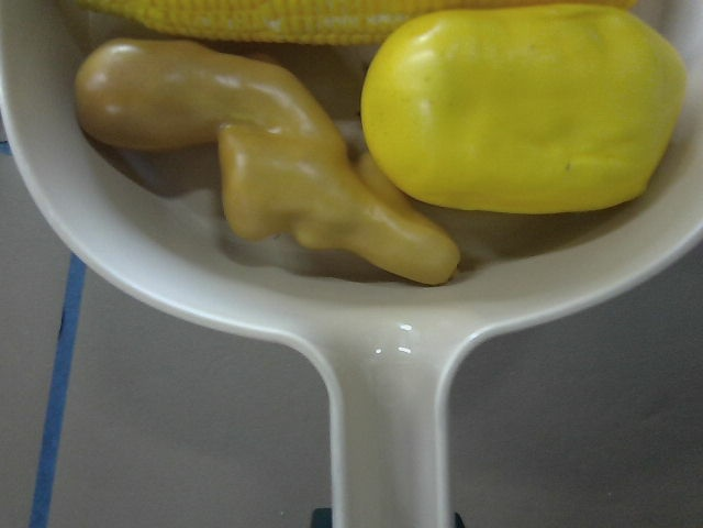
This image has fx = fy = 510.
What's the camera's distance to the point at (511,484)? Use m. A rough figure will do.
The depth is 0.22 m.
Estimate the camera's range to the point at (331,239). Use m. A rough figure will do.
I'd say 0.16 m.
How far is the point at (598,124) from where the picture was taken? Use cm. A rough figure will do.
Looks like 14 cm.
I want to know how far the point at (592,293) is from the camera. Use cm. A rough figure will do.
13 cm from the camera.
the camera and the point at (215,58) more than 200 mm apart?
nope
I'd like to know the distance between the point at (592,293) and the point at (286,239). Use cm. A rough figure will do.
Around 10 cm.
